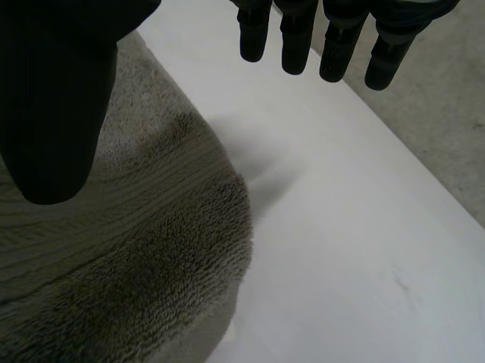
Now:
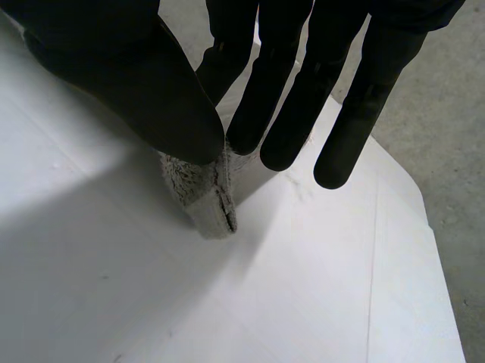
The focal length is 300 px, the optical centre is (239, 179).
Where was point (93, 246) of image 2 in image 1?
out of view
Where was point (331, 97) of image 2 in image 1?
[414, 156]
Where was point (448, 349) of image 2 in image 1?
out of view
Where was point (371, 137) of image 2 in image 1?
[457, 202]
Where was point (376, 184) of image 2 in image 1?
[474, 270]
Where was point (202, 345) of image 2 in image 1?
out of view
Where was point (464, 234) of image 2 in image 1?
out of view
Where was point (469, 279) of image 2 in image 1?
out of view
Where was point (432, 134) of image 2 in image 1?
out of view
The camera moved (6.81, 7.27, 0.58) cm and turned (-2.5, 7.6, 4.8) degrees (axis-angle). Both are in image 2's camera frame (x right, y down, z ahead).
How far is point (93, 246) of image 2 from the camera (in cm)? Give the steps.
Match in image 1: out of view, so can't triangulate
Depth ≈ 13.9 cm
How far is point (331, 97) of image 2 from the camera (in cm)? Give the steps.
Match in image 1: (414, 156)
Lens distortion: small
With the camera's turn undone = (414, 156) rotated by (2.5, -7.6, -4.8) degrees = (362, 133)
Parallax in y = 133 − 97 = 36 px
Pixels from centre = 133 − 179 = -46 px
Depth = (focal length × move down − pixels from centre × move ahead) / parallax = (300 × 7.27 − (-46) × 0.58) / 36 = (2181 − (-26.68)) / 36 = 2207.68 / 36 = 61.3 cm
